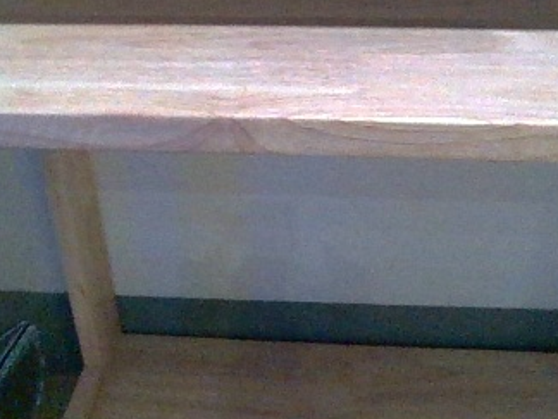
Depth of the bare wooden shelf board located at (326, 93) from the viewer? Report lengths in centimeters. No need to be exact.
Around 28 centimeters
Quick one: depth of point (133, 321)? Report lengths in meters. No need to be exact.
Around 0.75 meters
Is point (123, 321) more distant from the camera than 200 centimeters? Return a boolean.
False
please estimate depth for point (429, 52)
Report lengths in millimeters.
Around 323 millimeters
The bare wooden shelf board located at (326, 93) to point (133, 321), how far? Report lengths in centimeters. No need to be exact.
Around 53 centimeters
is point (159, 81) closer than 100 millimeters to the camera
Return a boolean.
False
